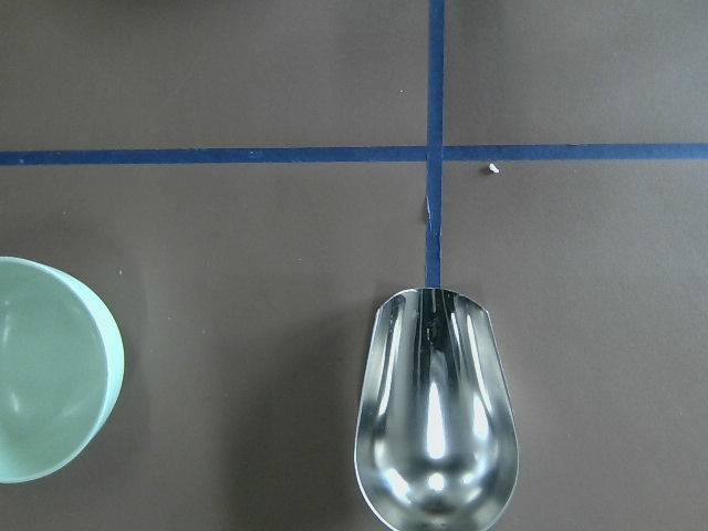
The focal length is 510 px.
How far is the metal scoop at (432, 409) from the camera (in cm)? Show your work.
Real size ≈ 9.4 cm
Opposite edges: (360, 409), (511, 409)
Apparent size = 511 - 360 = 151 px
Depth = focal length · real size / apparent size = 510 · 9.4 / 151 = 31.7 cm
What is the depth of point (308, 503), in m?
0.351
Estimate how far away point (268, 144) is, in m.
0.348
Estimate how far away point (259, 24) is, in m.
0.346
